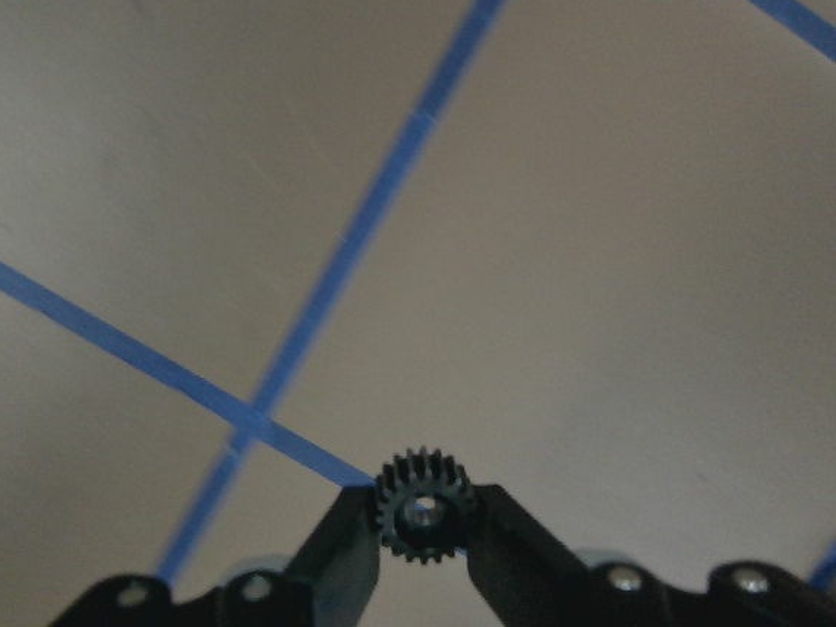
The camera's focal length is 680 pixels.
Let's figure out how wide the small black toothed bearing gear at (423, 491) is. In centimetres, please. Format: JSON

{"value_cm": 2.0}

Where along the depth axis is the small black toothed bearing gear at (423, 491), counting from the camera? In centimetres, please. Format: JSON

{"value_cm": 14.0}

